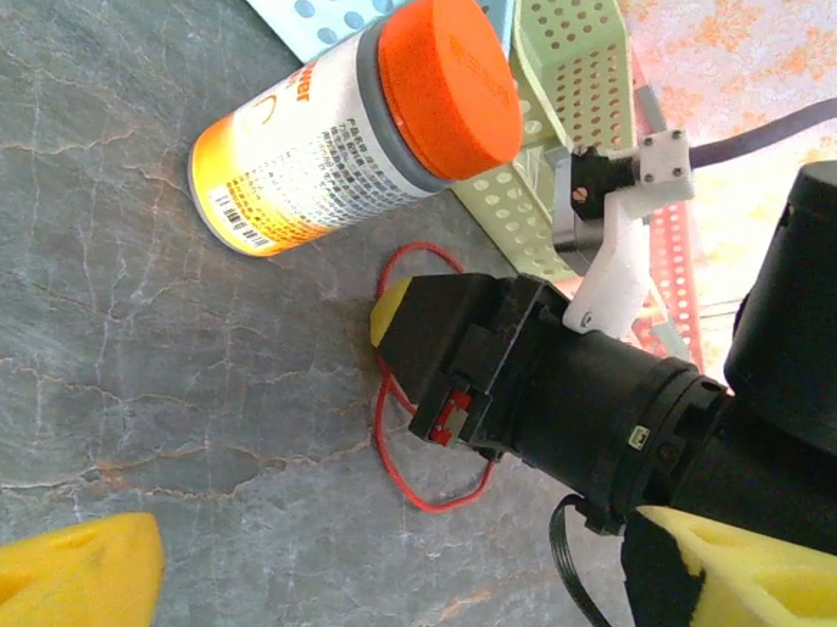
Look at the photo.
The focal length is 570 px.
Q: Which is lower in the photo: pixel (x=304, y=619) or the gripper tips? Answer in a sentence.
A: In the photo, pixel (x=304, y=619) appears lower than the gripper tips.
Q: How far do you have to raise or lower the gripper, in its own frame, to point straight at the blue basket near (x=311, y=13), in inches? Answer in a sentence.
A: In the tool frame, the vertical correction needed to align with the blue basket near (x=311, y=13) is 3.5 in up.
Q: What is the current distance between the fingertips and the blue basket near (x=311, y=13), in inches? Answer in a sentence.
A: The gap from the gripper tips to the blue basket is around 8.8 in.
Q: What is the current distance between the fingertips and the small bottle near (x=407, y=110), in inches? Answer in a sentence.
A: The gap from the gripper tips to the small bottle is around 4.3 in.
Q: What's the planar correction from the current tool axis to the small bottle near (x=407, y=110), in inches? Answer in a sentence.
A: To line the gripper up with the small bottle near (x=407, y=110) in its own frame, it should move 0.2 in to the right and 2.3 in up.
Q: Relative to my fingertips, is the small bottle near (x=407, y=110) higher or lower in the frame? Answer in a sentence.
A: In the frame, the small bottle near (x=407, y=110) appears higher than the fingertips.
